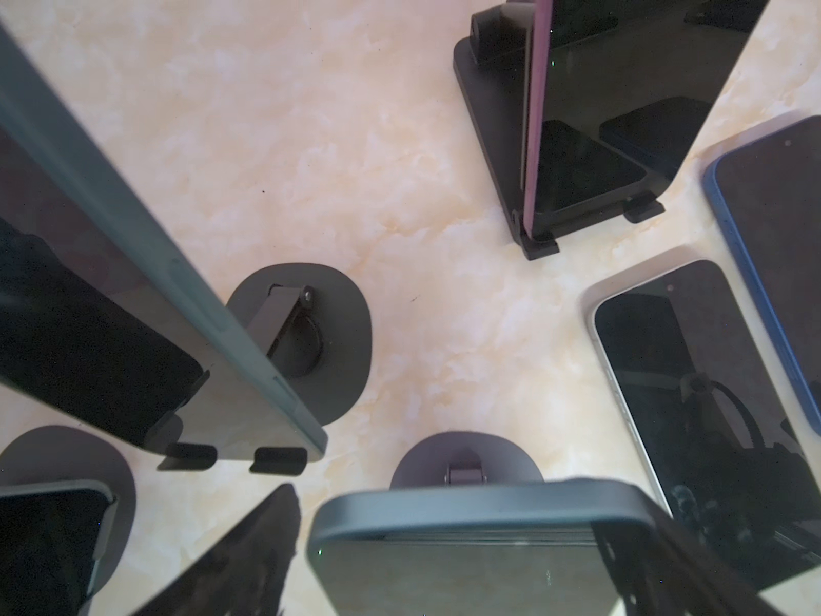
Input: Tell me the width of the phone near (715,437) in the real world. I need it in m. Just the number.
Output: 0.071
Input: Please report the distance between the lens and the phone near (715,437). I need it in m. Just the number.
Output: 0.166
